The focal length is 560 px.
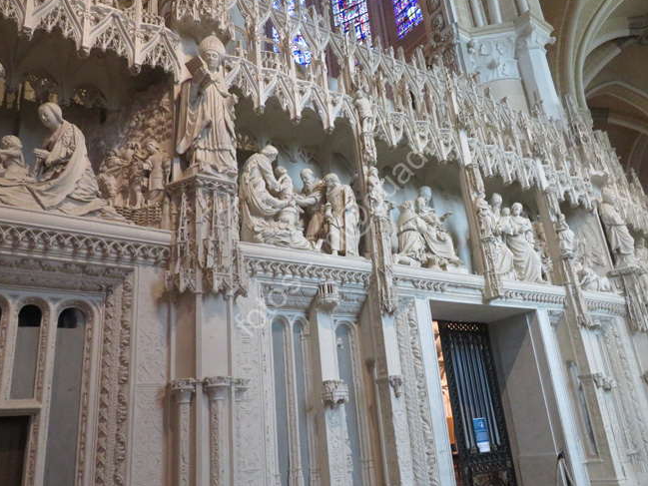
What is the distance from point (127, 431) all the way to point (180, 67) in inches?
162

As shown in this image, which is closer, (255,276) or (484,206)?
(255,276)

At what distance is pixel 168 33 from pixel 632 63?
65.8ft

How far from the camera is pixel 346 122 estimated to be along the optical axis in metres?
8.10

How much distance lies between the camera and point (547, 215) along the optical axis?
10.1 metres

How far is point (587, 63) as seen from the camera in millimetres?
19061

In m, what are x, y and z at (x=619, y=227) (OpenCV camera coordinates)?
(6.07, -0.33, 11.32)

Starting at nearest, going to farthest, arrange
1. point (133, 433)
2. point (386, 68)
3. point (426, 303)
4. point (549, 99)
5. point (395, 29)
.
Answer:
point (133, 433) < point (426, 303) < point (386, 68) < point (549, 99) < point (395, 29)

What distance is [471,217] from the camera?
888 centimetres

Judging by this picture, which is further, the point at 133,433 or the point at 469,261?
the point at 469,261

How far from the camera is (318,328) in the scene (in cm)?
677

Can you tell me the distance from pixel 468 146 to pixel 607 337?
4525 mm

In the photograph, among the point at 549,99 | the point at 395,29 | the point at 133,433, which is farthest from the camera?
the point at 395,29

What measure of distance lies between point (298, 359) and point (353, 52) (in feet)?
15.9

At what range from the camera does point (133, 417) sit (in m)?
5.19

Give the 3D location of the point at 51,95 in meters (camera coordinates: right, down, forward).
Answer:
(-3.39, -1.84, 7.04)

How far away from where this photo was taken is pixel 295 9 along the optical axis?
821 cm

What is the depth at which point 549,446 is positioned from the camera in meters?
8.47

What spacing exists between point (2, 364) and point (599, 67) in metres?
20.1

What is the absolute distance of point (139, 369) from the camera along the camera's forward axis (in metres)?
5.36

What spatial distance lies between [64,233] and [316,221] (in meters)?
3.26

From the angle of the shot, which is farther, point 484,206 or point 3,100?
point 484,206

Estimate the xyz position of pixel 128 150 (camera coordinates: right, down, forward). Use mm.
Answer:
(-2299, -1091, 6625)
